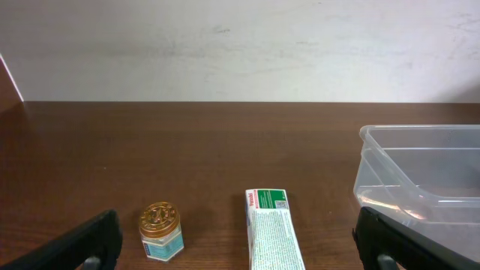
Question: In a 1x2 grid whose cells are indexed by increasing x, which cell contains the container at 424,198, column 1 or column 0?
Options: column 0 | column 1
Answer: column 1

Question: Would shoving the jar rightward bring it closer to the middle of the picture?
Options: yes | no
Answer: yes

